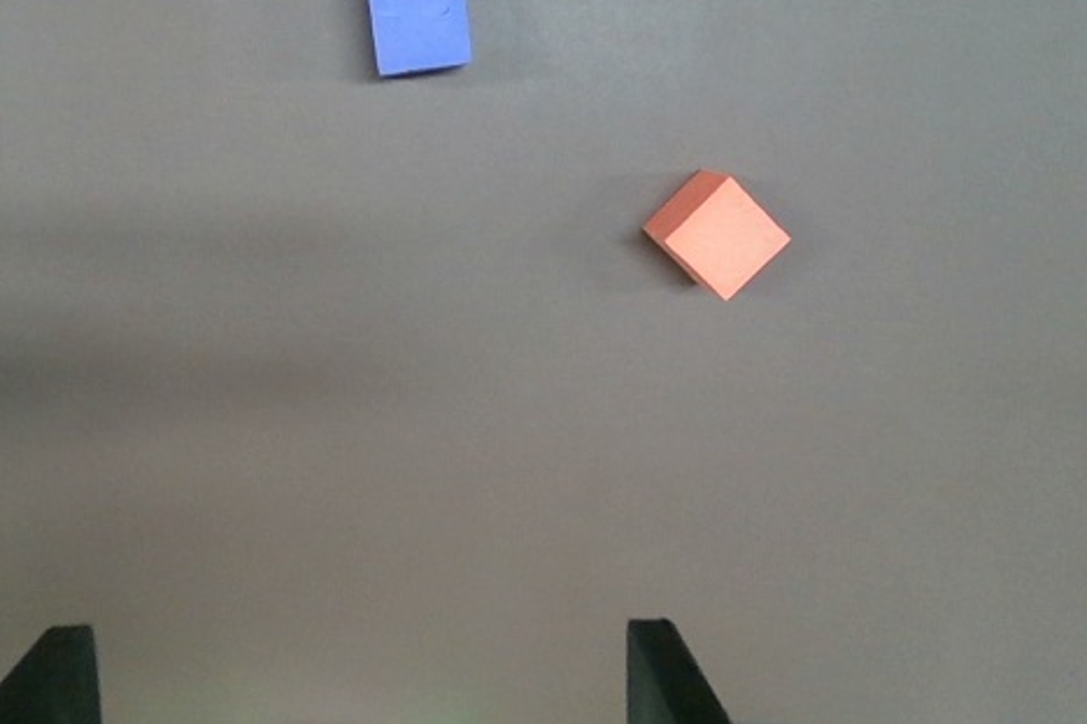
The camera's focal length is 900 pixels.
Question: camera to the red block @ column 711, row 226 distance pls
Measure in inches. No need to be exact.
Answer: About 23 in.

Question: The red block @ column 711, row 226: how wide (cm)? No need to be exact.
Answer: About 7 cm.

